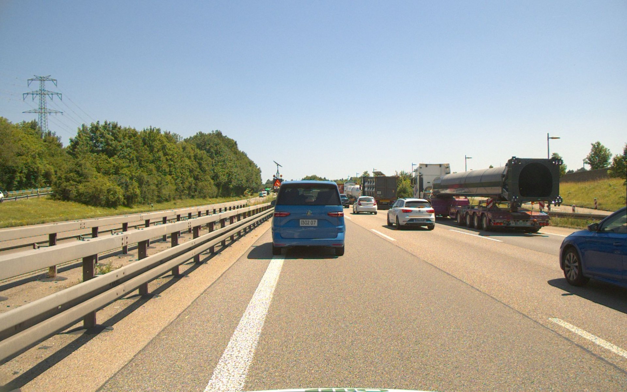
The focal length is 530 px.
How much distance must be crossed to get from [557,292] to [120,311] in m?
6.66

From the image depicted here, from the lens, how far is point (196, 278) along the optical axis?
32.4ft

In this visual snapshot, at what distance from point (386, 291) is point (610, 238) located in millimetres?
3596

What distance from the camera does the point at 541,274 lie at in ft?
34.4

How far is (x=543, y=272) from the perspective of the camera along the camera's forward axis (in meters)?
10.7

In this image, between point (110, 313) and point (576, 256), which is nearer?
point (110, 313)

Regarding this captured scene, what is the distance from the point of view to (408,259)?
1286 centimetres

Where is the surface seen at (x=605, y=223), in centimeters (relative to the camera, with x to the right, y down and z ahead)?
(454, 47, 834)

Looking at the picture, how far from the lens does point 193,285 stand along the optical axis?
899 centimetres

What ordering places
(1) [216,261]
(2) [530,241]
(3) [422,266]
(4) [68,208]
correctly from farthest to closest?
(4) [68,208]
(2) [530,241]
(1) [216,261]
(3) [422,266]

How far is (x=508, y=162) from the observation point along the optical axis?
22382 millimetres

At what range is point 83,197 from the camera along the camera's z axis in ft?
219

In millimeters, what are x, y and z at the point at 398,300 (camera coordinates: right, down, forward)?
(1167, 1501, 7705)

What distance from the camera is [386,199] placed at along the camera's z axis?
5965 cm

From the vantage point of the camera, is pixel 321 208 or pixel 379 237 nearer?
pixel 321 208

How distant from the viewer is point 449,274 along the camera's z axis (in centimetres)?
1032

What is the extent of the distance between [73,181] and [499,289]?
68.9m

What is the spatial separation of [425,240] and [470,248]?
269 cm

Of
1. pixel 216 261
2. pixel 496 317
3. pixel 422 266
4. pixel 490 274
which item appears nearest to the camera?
pixel 496 317

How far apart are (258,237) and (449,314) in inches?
495

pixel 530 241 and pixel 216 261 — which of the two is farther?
pixel 530 241

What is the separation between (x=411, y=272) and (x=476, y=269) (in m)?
1.53

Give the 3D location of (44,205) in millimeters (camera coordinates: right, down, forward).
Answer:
(-31378, 1433, 60318)
